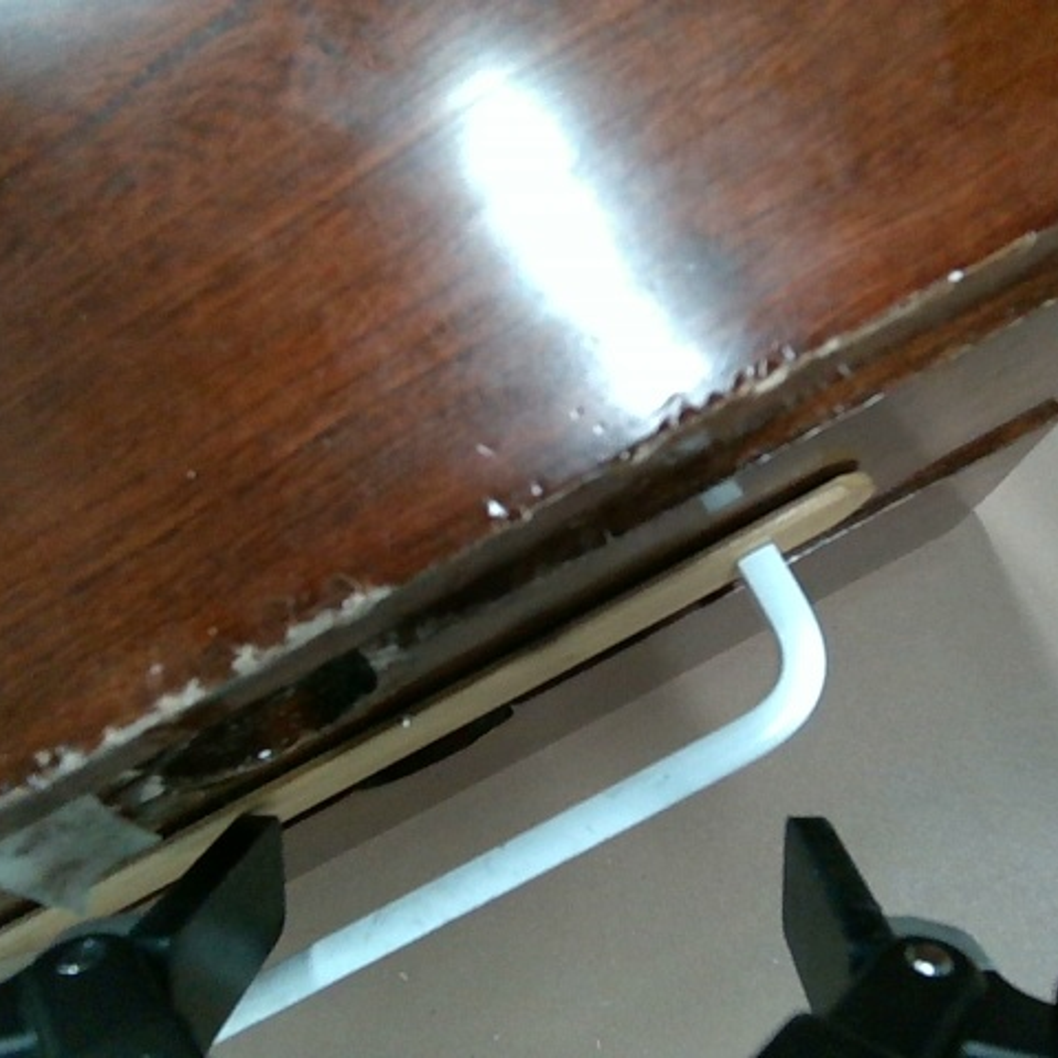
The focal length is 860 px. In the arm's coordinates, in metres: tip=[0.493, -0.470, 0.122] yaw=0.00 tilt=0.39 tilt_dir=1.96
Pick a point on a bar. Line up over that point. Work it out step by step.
Bar: at (477, 878)
Going straight down, the gripper lands at: (533, 861)
Error right in the image ≈ -0.005 m
Error up in the image ≈ -0.001 m
Image right, in the arm's axes = (cos(yaw), sin(yaw)) = (cos(0.00), sin(0.00)) = (1.000, 0.000)
Image up, in the arm's axes = (-sin(yaw), cos(yaw)) = (0.000, 1.000)
Move = error right × image right + error up × image up = -0.005 × (1.000, 0.000) + (-0.001) × (0.000, 1.000) = (-0.005, -0.001) m
Target = tip + move = (0.493, -0.470) + (-0.005, -0.001) = (0.488, -0.471) m
Distance to move = √((-0.005)² + (-0.001)²) = 0.005 m
Lined up to begin with (within 0.02 m)? 0.005 < 0.02, so yes
